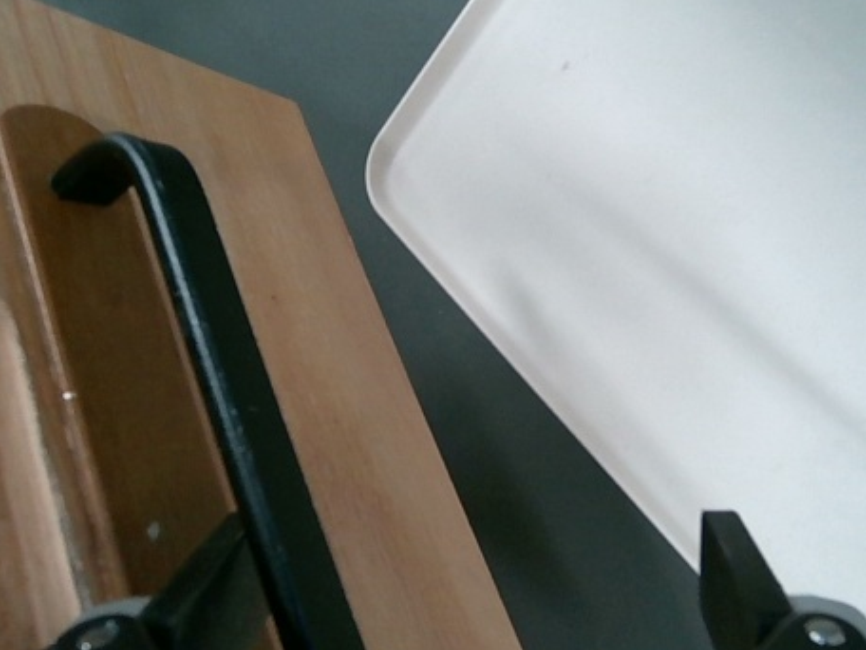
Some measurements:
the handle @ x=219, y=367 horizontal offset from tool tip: 46mm to the left
